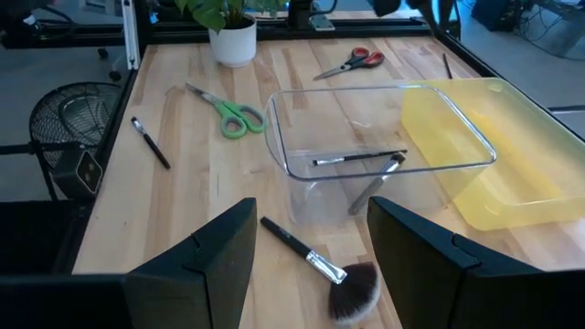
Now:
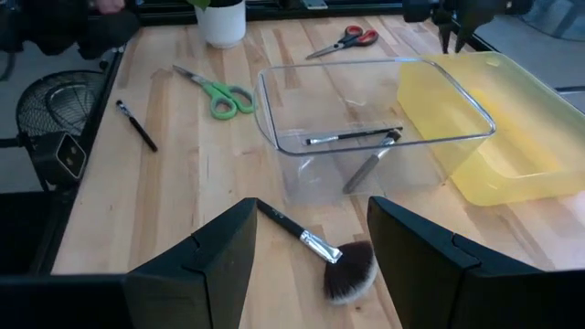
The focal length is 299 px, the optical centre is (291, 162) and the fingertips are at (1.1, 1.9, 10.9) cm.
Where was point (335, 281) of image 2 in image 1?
[339, 302]
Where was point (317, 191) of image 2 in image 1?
[323, 212]
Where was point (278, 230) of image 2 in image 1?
[285, 250]
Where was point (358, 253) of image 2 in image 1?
[362, 275]
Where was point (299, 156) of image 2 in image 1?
[307, 181]
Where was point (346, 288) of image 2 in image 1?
[350, 309]
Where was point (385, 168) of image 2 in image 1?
[389, 190]
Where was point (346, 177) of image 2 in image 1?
[352, 199]
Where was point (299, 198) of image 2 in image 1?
[306, 219]
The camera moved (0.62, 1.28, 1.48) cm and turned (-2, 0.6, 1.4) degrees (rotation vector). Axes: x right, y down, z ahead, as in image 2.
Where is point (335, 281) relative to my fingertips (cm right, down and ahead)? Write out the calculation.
In image 1: (339, 302)
Lens distortion: small
Without the rotation = (339, 302) rotated by (2, -0.6, -1.4) degrees = (338, 288)
Shift in y = 288 - 281 = 7 px, too small to triangulate
Estimated depth ≈ 28.6 cm
Right of the camera = (x - centre x) * depth / focal length = (335 - 291) * 28.6 / 299 = 4.2 cm
Down from the camera = (y - centre y) * depth / focal length = (281 - 162) * 28.6 / 299 = 11.4 cm
From the fingertips = (right, down, depth) - fingertips = (4.2, 11.4, 28.6) - (1.1, 1.9, 10.9) = (3.1, 9.5, 17.7) cm
Between the fingers? no
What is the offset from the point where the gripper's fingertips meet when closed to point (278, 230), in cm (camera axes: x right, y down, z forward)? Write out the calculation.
In image 1: (285, 250)
Lens distortion: small
Without the rotation = (285, 250) rotated by (2, -0.6, -1.4) degrees = (284, 239)
Shift in y = 239 - 230 = 9 px, too small to triangulate
Estimated depth ≈ 33.0 cm
Right of the camera = (x - centre x) * depth / focal length = (278 - 291) * 33.0 / 299 = -1.4 cm
Down from the camera = (y - centre y) * depth / focal length = (230 - 162) * 33.0 / 299 = 7.5 cm
From the fingertips = (right, down, depth) - fingertips = (-1.4, 7.5, 33.0) - (1.1, 1.9, 10.9) = (-2.5, 5.6, 22.1) cm
Between the fingers? no
